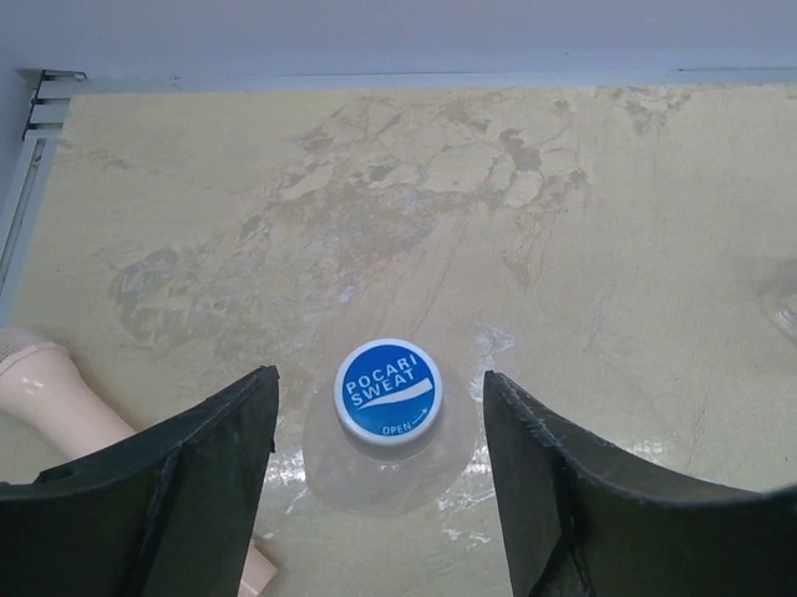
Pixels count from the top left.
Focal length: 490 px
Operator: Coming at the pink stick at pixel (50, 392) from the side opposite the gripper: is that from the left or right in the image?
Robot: left
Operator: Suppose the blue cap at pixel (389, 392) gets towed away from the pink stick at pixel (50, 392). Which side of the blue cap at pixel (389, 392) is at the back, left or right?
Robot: left
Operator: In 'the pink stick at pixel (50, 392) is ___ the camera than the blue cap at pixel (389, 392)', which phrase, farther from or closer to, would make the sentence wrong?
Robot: closer to
